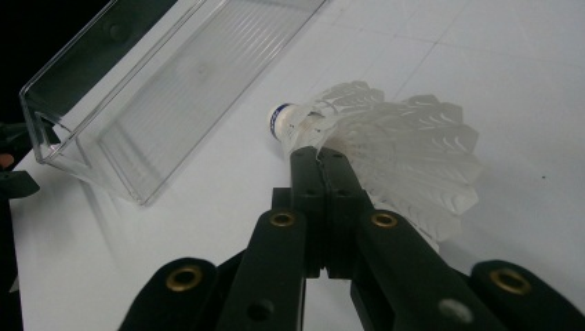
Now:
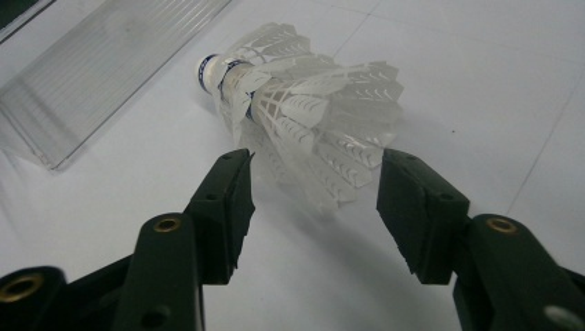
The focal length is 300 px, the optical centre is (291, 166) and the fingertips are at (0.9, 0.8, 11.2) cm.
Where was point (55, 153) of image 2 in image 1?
[144, 190]
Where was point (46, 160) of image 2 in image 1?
[136, 196]
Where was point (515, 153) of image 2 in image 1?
out of view
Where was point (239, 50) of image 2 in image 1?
[310, 102]
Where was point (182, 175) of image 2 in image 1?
[251, 216]
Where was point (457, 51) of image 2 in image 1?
[545, 81]
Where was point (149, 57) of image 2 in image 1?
[219, 97]
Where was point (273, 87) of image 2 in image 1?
[340, 134]
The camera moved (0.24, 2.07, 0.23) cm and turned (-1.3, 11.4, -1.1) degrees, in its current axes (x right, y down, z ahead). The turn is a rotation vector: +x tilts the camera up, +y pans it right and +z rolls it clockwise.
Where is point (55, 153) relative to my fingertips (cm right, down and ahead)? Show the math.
Match in image 1: (144, 190)
Lens distortion: small
With the camera's turn undone = (144, 190) rotated by (1.3, -11.4, 1.1) degrees = (61, 182)
Disparity in y = 182 - 153 = 29 px
Pixels from centre = 182 - 166 = 16 px
Depth = (focal length * move down - pixels from centre * move ahead) / disparity = (300 * 2.07 - 16 * 0.23) / 29 = (621 - 3.68) / 29 = 617.32 / 29 = 21.3 cm
Right of the camera = (x - centre x) * depth / focal length = (55 - 291) * 21.3 / 300 = -16.8 cm
Down from the camera = (y - centre y) * depth / focal length = (153 - 166) * 21.3 / 300 = -0.9 cm
From the fingertips = (right, down, depth) - fingertips = (-16.8, -0.9, 21.3) - (0.9, 0.8, 11.2) = (-17.7, -1.7, 10.1) cm
Between the fingers? no
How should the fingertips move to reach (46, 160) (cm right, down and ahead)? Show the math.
Match in image 1: (136, 196)
Lens distortion: small
With the camera's turn undone = (136, 196) rotated by (1.3, -11.4, 1.1) degrees = (50, 189)
Disparity in y = 189 - 160 = 29 px
Pixels from centre = 189 - 166 = 23 px
Depth = (focal length * move down - pixels from centre * move ahead) / disparity = (300 * 2.07 - 23 * 0.23) / 29 = (621 - 5.29) / 29 = 615.71 / 29 = 21.2 cm
Right of the camera ≈ -17.5 cm
Down from the camera ≈ -0.4 cm
From the fingertips = (right, down, depth) - fingertips = (-17.5, -0.4, 21.2) - (0.9, 0.8, 11.2) = (-18.4, -1.2, 10.0) cm
Between the fingers? no
